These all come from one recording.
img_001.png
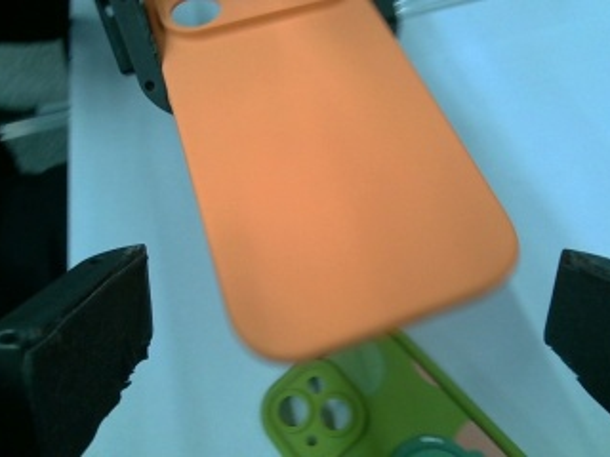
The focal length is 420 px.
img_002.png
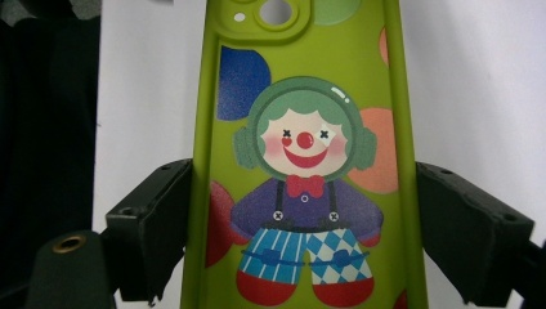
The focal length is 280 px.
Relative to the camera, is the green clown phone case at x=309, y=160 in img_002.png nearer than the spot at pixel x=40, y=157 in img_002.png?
Yes
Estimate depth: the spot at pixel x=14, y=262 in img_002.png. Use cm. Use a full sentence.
The camera sees the spot at pixel x=14, y=262 in img_002.png at a depth of 20.7 centimeters.
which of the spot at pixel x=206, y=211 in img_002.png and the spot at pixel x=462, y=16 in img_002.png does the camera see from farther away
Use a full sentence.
Of the two, the spot at pixel x=206, y=211 in img_002.png and the spot at pixel x=462, y=16 in img_002.png, the farther is the spot at pixel x=462, y=16 in img_002.png.
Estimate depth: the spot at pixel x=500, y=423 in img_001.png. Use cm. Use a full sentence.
From the lens, the spot at pixel x=500, y=423 in img_001.png is about 18.2 centimeters away.
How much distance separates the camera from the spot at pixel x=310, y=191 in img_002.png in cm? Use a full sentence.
Looking through the camera, the spot at pixel x=310, y=191 in img_002.png is about 8.0 centimeters away.
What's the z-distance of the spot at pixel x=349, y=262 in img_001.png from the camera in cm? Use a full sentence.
By my estimate, the spot at pixel x=349, y=262 in img_001.png is 11.5 centimeters from the camera.
